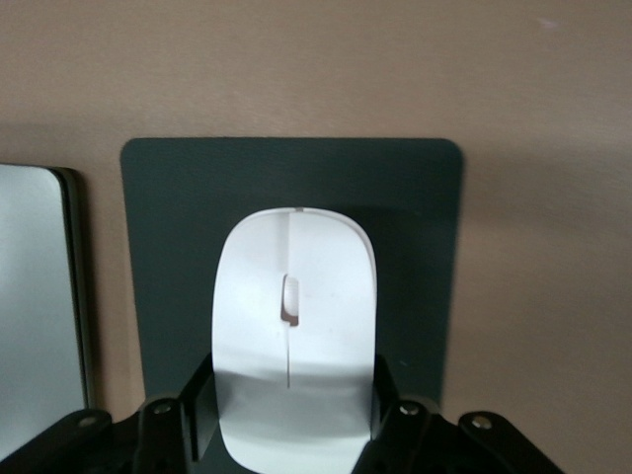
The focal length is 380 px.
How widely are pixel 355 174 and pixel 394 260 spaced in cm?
4.3

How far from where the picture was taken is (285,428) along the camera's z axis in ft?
0.48

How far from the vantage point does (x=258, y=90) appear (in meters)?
0.17

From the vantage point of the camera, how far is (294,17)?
16.1 cm

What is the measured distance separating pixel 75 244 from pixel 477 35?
0.21m

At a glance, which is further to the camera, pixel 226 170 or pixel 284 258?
pixel 226 170

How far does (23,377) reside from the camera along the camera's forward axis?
0.706 ft

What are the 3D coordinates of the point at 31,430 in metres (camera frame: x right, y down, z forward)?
(-0.170, 0.111, 0.224)

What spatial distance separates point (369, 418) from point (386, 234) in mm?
77

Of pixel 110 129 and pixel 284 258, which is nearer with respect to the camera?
pixel 284 258

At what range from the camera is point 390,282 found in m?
0.18

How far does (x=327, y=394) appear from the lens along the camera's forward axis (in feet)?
0.47

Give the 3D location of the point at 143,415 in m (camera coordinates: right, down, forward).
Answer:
(-0.051, 0.051, 0.111)

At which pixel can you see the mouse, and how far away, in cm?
(293, 325), 13.7 cm

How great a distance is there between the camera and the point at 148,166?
0.19 meters

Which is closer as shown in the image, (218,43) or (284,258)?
(284,258)

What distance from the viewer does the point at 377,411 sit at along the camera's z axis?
0.13 m

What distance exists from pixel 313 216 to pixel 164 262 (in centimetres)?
10.0
